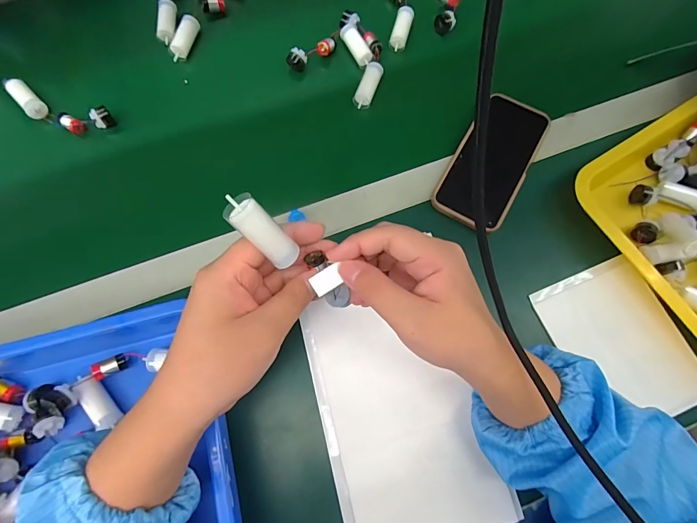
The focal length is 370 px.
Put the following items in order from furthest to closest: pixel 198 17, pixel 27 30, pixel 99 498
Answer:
1. pixel 27 30
2. pixel 198 17
3. pixel 99 498

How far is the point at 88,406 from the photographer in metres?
0.317

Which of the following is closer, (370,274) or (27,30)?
(370,274)

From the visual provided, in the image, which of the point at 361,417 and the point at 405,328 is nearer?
the point at 405,328

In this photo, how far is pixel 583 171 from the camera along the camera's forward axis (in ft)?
1.256

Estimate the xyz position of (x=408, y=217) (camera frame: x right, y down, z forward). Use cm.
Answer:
(6.5, -4.8, 40.2)

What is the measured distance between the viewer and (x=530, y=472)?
0.910 feet

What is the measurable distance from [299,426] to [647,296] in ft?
1.192

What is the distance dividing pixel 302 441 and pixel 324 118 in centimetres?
37.0

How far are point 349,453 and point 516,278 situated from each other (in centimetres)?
23.4

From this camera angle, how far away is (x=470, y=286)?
9.81 inches

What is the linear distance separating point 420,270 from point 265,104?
0.332 meters

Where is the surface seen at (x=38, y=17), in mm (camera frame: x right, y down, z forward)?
(-532, -418, 637)

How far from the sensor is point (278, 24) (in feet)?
1.571

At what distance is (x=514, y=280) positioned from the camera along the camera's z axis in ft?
1.238

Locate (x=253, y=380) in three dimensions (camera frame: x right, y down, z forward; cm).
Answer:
(-6.1, 7.7, 23.9)

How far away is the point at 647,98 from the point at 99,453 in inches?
24.62

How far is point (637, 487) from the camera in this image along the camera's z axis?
250mm

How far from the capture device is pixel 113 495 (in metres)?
0.203

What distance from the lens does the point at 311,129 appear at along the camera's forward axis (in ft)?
1.554

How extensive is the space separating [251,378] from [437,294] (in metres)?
0.131

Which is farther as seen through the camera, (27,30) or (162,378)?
(27,30)

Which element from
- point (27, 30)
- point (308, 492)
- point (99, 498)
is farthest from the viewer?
point (27, 30)
